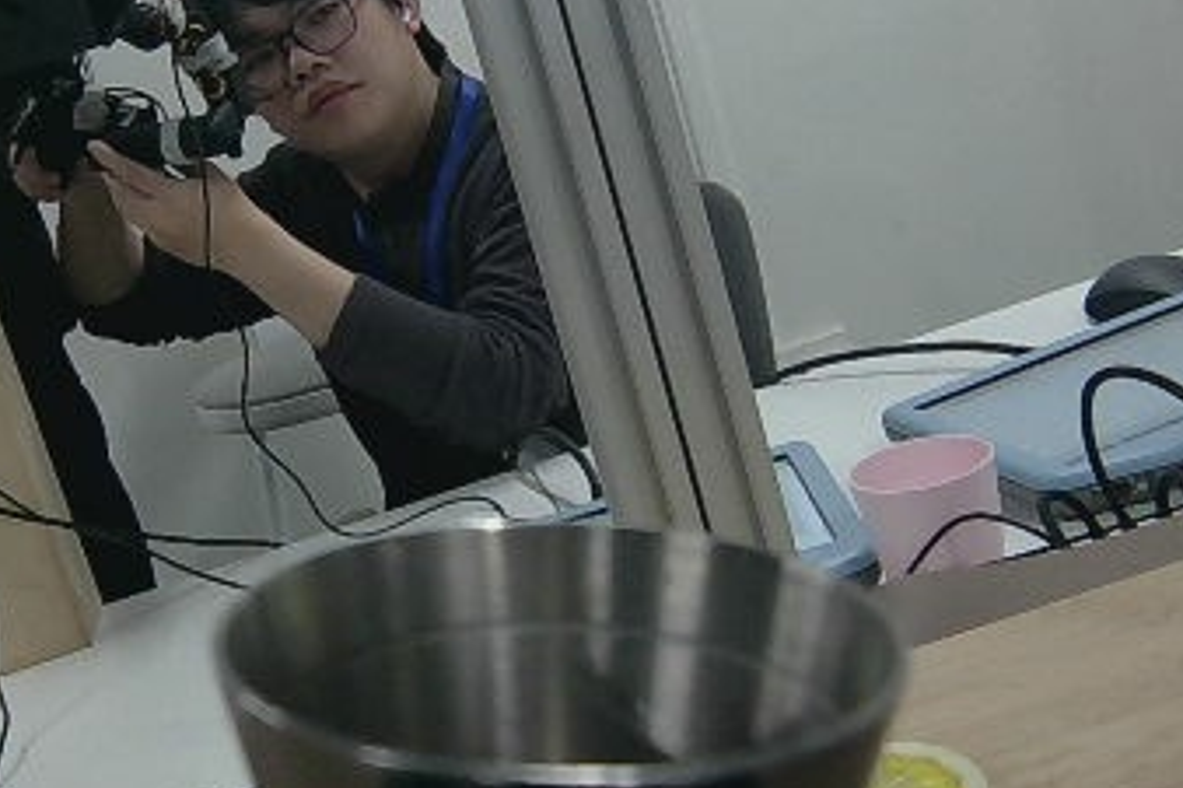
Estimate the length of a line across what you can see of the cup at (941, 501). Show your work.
Physical size ≈ 6.8 cm
Endpoints: (861, 515), (996, 493)
Size in pixels = √((996 - 861)² + (515 - 493)²) = 137 px
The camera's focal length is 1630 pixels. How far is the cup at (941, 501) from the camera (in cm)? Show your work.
Distance = focal length × physical size / size in pixels = 1630 × 6.8 / 137 = 80.9 cm
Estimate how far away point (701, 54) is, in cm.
254.3
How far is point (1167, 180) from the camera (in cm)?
268.0
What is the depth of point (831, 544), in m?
0.910
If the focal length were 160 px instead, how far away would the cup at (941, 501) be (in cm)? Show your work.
Distance = focal length × physical size / size in pixels = 160 × 6.8 / 137 = 7.9 cm
